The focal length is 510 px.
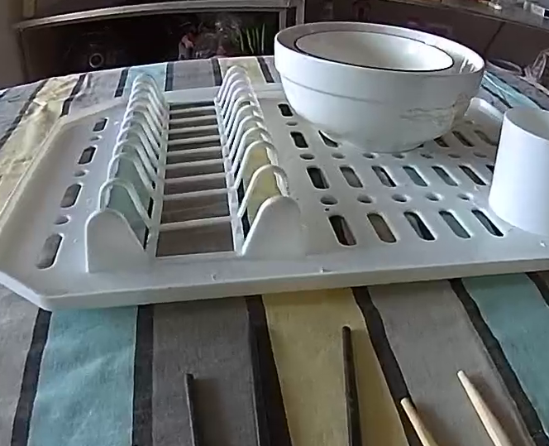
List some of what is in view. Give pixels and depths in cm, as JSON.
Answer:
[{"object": "smooth white cylindrical cup", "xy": [547, 171], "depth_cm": 25.8}, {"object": "white slotted plastic drying rack", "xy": [391, 227], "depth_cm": 28.4}]

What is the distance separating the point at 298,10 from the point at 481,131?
2.989 feet

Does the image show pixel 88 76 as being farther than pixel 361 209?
Yes

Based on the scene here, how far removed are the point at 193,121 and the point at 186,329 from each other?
0.783ft

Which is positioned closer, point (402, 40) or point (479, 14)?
point (402, 40)

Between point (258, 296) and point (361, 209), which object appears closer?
point (258, 296)

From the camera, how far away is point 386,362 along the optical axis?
206mm

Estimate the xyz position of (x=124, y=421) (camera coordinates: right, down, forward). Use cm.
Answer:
(-5.9, 7.4, 17.8)

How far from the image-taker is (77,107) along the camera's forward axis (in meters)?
0.476

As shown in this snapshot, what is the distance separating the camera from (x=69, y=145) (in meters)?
0.381

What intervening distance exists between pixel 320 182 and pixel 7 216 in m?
0.198

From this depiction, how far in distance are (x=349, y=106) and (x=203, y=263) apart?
5.91 inches

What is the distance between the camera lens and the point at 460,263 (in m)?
0.239

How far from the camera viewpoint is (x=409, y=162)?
0.361m

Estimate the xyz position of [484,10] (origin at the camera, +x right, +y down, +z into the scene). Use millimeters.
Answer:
(530, -589, 1186)

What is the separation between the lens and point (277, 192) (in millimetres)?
274

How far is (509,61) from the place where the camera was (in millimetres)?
1592

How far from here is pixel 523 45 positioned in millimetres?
1552
